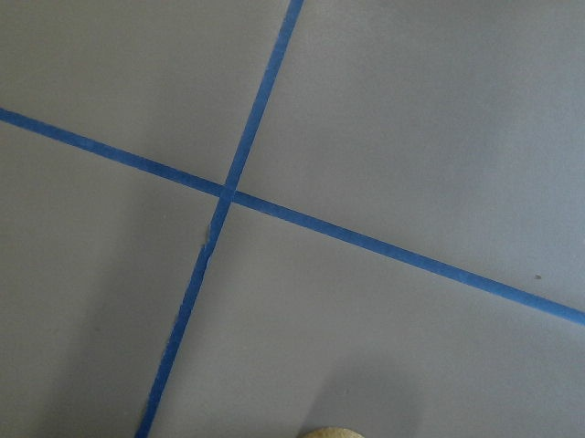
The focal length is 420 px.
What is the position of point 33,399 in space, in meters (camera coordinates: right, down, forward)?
(-0.211, 0.147, 0.340)

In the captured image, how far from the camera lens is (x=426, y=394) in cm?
34.1

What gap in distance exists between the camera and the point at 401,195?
34.0cm

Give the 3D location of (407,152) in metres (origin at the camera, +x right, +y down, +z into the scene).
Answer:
(0.091, -0.052, 0.340)

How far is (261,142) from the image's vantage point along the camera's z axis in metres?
0.340

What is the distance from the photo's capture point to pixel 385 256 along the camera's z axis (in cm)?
34.0

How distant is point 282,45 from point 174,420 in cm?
31.5

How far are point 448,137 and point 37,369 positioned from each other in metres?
0.380

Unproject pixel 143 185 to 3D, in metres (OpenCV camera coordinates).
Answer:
(-0.121, -0.026, 0.339)

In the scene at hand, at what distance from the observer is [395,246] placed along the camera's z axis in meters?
0.340

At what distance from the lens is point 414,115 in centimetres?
34.0

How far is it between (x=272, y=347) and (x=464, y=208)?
19.1 cm

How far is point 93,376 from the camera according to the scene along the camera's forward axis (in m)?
0.340

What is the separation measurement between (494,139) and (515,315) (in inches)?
5.64

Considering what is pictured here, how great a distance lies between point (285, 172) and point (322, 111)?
0.057 m

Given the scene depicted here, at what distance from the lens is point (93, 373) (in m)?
0.340

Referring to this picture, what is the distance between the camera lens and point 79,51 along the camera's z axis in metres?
0.339

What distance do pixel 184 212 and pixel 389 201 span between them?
16.6 centimetres
